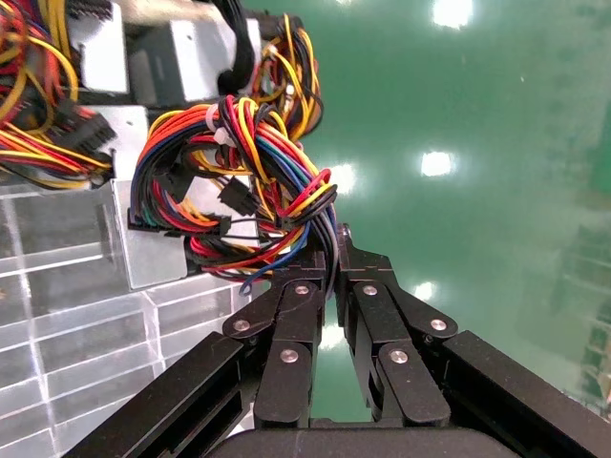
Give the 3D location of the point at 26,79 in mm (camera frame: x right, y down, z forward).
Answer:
(-183, -98, 268)

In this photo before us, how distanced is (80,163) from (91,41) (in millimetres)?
100

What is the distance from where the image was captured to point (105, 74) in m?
0.319

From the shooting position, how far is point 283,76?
14.47 inches

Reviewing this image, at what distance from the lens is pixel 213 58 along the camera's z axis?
0.366 m

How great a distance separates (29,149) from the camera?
0.241 meters

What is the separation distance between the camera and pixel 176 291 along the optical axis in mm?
533

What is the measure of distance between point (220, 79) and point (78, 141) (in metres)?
0.134

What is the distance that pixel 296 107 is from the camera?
365mm

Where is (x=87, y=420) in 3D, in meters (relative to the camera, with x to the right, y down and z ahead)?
(-0.273, 0.239, 0.510)

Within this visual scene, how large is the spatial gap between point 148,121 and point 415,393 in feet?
1.037

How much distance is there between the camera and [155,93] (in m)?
0.397

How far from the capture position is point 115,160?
1.044ft

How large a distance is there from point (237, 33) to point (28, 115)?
6.78 inches

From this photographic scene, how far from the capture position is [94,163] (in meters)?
0.302

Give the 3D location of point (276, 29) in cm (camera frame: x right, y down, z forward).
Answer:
(-2.6, -18.0, 37.5)
